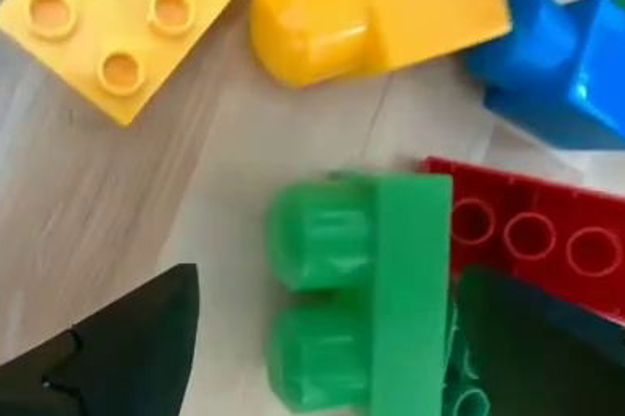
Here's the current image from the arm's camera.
Input: Which way should the red brick at (550, 232) slide to get farther from the centre of the photo, right or left?
Output: Right
Input: Viewed upside down, would the red brick at (550, 232) look higher in the photo than the blue brick at (577, 65)?
Output: Yes
Input: Sorting the red brick at (550, 232) and the blue brick at (577, 65) by pixel row counted from the top, largest first, which ends up first in the list: the red brick at (550, 232) or the blue brick at (577, 65)?
Output: The red brick
Input: Poking the blue brick at (577, 65) so it moves away from the image's vertical centre line: left or right side?
Output: Left
